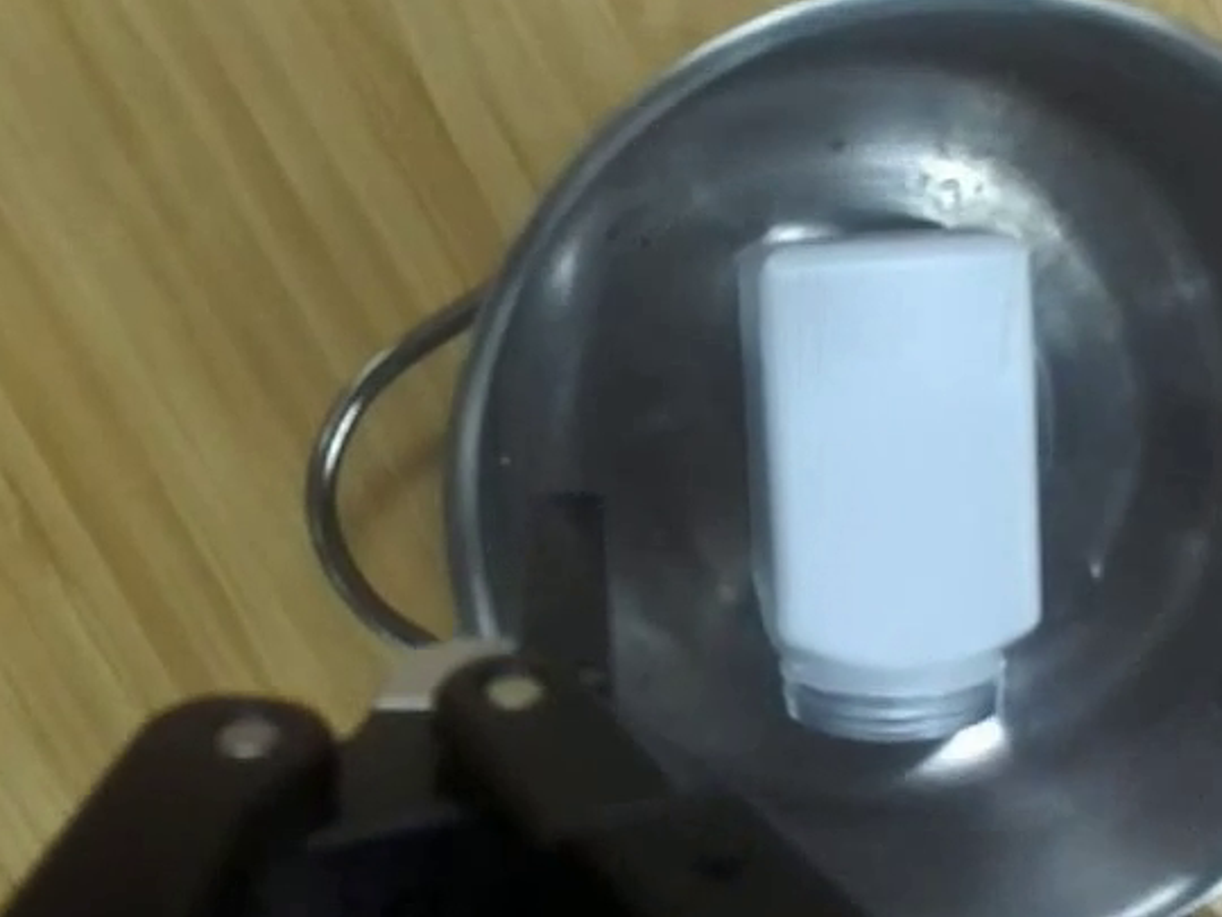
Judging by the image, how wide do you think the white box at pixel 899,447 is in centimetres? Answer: 3 cm
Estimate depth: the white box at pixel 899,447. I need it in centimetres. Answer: 20 cm
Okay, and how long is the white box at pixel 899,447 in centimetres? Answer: 7 cm
